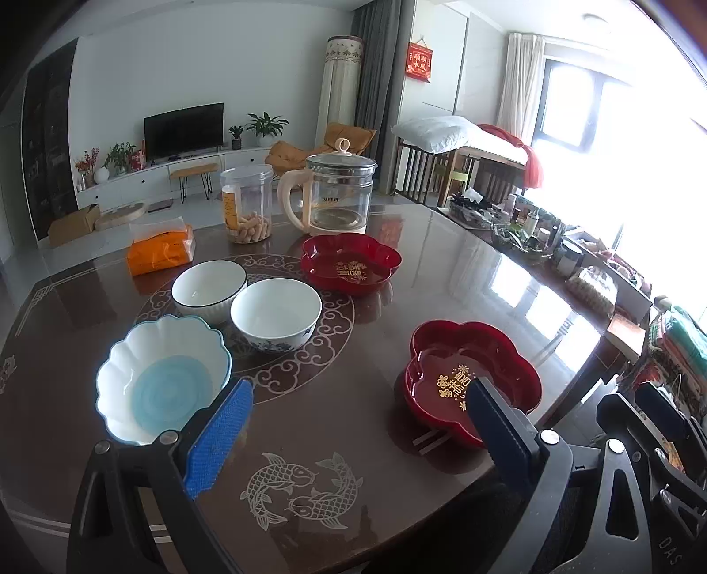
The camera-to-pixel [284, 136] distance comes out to 2486 millimetres.
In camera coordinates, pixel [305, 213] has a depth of 574 millimetres.
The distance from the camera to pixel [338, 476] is 225 millimetres.
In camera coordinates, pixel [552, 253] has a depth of 778 millimetres.
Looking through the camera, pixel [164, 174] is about 1948 millimetres away.
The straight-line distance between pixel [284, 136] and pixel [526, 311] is 2951 millimetres.
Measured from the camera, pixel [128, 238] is 1415 millimetres away.
